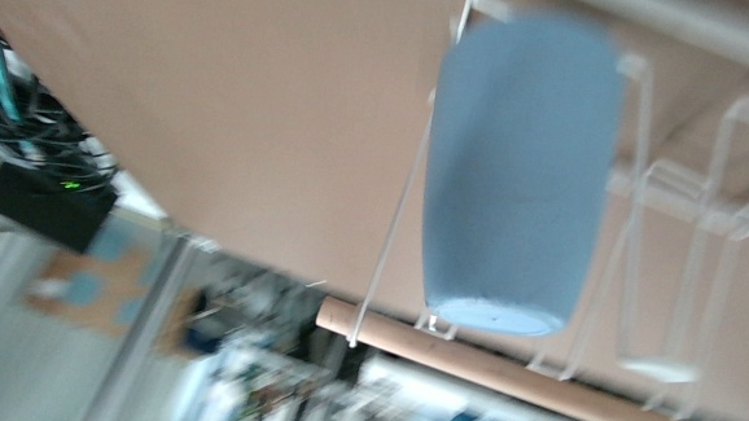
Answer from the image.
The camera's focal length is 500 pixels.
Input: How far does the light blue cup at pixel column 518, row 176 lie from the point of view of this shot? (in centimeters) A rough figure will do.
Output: 16
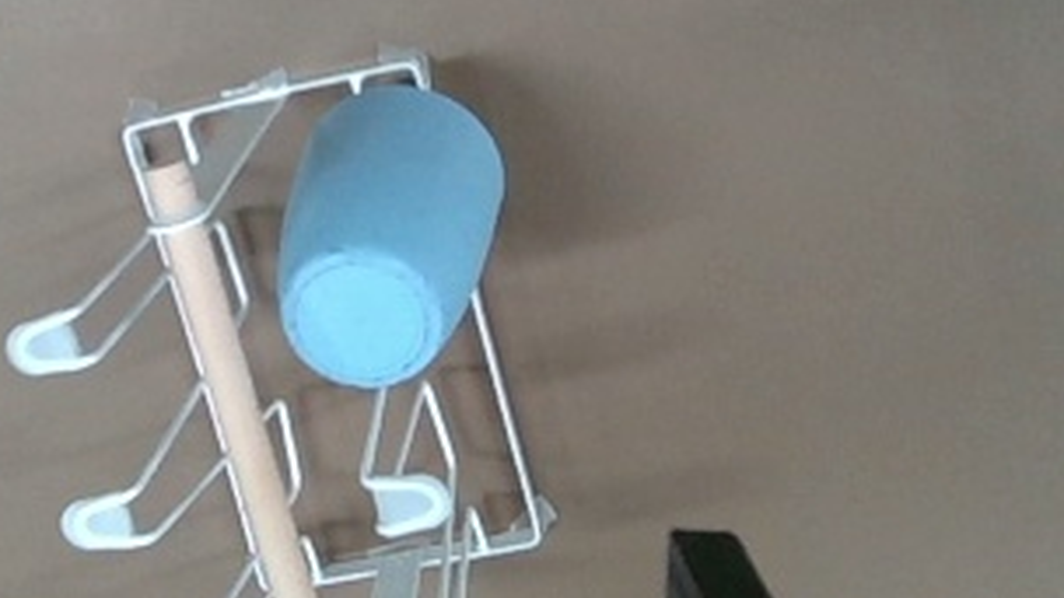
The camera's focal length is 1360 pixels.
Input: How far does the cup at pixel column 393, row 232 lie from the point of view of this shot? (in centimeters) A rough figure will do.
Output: 44
